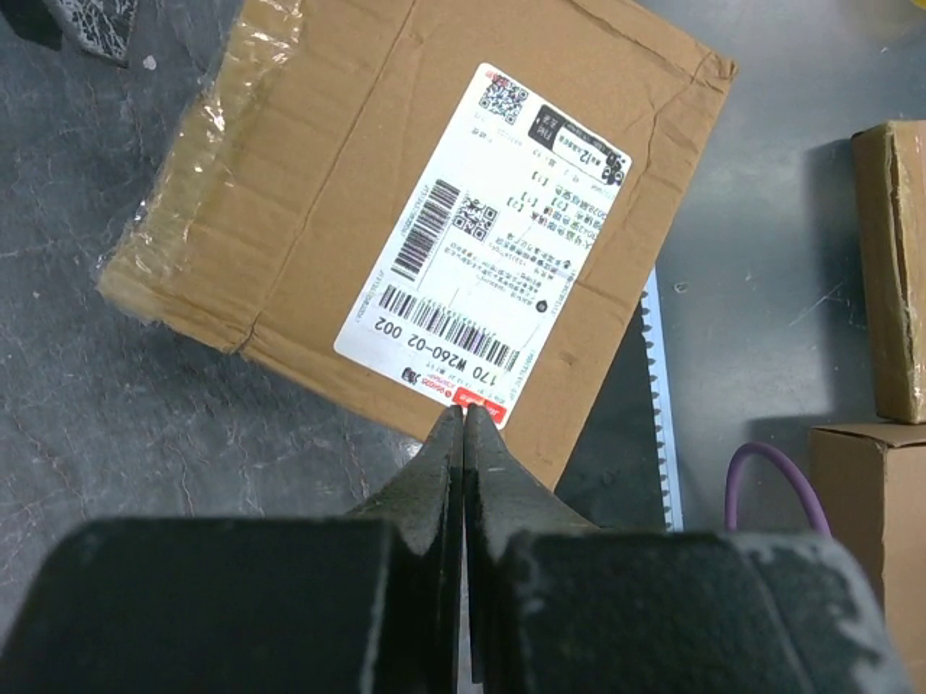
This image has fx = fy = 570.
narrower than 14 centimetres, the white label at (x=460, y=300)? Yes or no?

Yes.

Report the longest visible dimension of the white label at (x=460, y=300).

12.7 centimetres.

